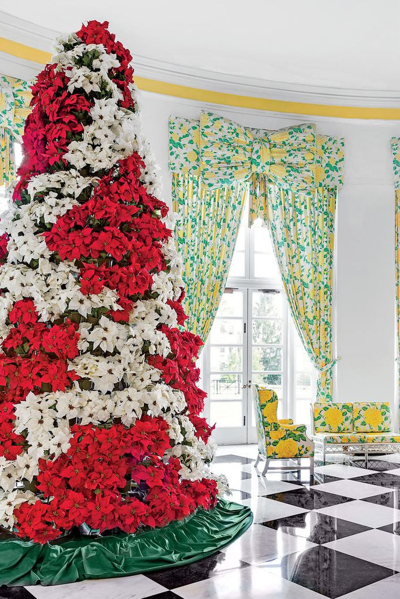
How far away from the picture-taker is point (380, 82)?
24.1 ft

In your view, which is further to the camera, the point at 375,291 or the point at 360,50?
the point at 375,291

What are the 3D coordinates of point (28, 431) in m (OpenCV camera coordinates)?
(-1.03, 0.79, 3.75)

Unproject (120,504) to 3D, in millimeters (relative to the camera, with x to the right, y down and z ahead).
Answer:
(-479, 1242, 3770)

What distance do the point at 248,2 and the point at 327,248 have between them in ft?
10.5

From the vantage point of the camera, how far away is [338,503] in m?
5.12

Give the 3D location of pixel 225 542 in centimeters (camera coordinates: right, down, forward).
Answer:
(16, 156, 400)

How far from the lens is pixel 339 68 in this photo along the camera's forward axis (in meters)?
6.93

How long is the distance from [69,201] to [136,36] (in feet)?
9.92

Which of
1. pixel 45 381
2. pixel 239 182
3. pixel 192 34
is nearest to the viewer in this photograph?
pixel 45 381

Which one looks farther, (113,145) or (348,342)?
(348,342)

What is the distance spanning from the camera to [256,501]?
204 inches

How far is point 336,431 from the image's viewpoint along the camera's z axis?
22.3 feet

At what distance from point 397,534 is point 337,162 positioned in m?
4.86

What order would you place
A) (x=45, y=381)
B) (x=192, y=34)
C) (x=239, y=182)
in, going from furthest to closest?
(x=239, y=182)
(x=192, y=34)
(x=45, y=381)

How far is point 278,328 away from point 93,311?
435 cm

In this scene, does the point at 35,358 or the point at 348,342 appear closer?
the point at 35,358

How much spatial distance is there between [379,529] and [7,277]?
3.12 meters

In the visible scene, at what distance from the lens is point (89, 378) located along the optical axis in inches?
151

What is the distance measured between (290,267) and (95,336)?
4.25 m

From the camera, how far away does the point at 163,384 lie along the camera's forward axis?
4.08 m

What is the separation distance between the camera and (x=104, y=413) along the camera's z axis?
12.5 ft

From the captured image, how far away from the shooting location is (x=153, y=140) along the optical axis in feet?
23.3
